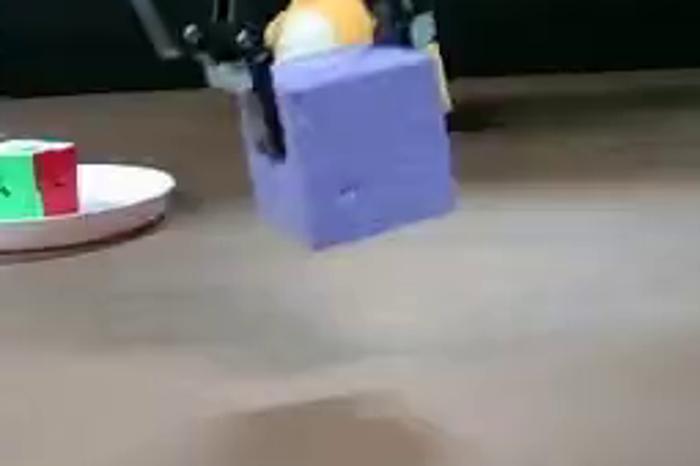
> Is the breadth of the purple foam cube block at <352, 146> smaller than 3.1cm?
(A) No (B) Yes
A
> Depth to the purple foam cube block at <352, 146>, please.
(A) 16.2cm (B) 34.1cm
B
